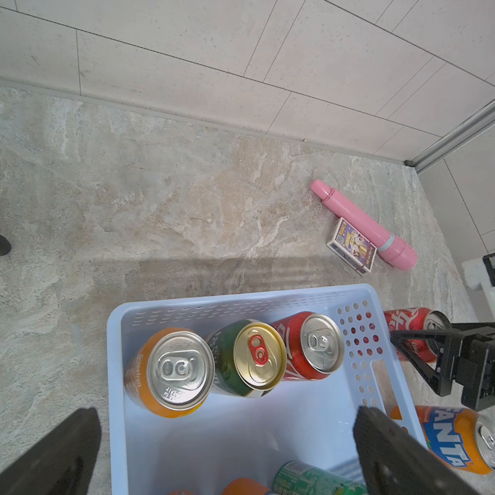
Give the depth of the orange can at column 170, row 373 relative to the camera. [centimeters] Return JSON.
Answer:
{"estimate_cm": 20.5}
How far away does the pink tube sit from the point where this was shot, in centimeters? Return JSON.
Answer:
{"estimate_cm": 49.0}
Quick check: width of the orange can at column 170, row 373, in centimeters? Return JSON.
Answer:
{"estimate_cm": 6.0}
